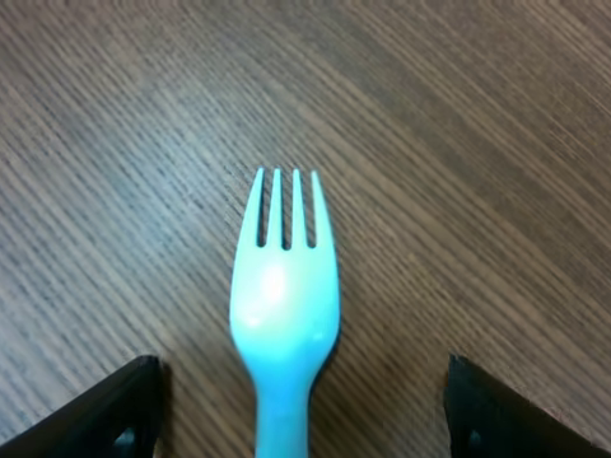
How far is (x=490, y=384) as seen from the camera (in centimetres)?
7.7

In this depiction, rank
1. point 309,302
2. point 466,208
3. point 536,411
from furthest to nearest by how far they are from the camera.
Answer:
point 466,208 → point 309,302 → point 536,411

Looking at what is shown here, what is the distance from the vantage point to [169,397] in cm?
10.2

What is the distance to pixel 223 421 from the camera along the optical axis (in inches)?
4.03

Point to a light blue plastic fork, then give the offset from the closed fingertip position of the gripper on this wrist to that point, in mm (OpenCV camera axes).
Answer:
[284,295], offset (-4, -18, 5)

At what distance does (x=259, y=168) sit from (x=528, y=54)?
0.10 metres

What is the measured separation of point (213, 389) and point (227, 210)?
0.153 ft

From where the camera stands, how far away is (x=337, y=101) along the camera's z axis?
12.3 centimetres

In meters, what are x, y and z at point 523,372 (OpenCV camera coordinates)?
(0.060, 0.039, 0.113)

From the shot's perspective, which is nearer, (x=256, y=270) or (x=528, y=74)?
(x=256, y=270)

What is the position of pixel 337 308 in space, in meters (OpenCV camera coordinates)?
(0.008, 0.020, 0.104)

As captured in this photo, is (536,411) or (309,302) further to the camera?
(309,302)

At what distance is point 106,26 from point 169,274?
0.249ft

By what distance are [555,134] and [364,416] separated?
10.3cm

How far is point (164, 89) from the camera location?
0.12m

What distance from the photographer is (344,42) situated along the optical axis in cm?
12.8

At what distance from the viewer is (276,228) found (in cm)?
10.9

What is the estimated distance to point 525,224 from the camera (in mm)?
122
